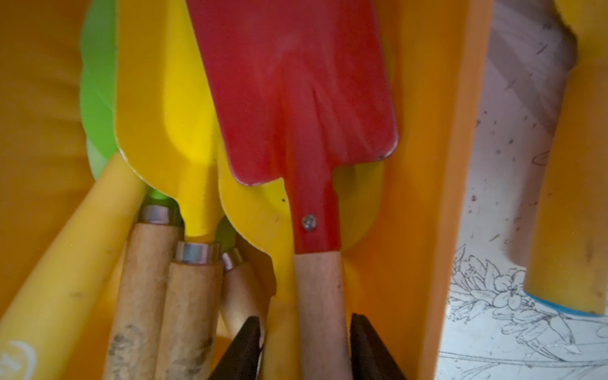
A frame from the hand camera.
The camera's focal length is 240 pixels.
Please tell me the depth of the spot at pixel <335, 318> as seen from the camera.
7.3 cm.

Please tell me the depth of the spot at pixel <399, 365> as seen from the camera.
8.0 cm.

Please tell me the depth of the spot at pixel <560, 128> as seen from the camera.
11.0 cm.

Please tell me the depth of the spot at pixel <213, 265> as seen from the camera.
10.2 cm.

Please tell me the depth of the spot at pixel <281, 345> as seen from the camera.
7.6 cm.

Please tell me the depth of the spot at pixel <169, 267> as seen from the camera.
10.3 cm.

